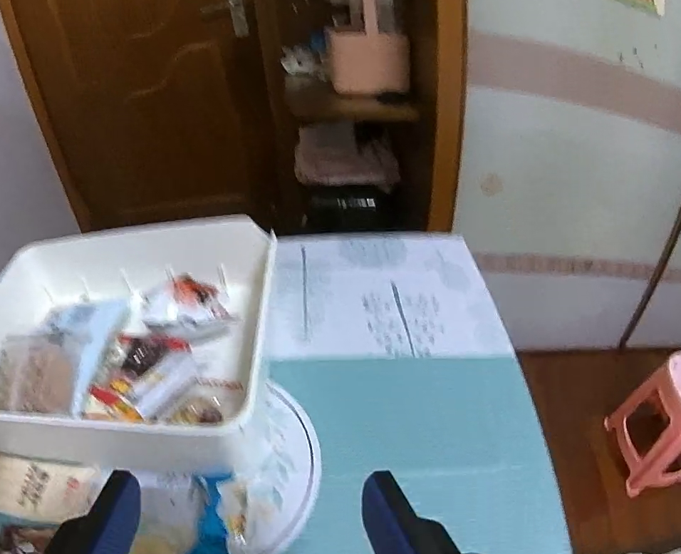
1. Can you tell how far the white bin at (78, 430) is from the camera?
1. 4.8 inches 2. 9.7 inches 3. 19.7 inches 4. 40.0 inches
2
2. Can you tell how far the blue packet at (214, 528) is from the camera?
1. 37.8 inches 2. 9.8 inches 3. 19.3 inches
2
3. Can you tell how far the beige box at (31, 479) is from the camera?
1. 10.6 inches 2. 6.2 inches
1
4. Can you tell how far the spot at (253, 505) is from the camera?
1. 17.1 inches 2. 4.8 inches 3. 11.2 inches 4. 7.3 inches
3
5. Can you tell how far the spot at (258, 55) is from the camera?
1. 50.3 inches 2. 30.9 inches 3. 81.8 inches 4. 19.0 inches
1
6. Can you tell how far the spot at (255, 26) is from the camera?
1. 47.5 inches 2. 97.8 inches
1
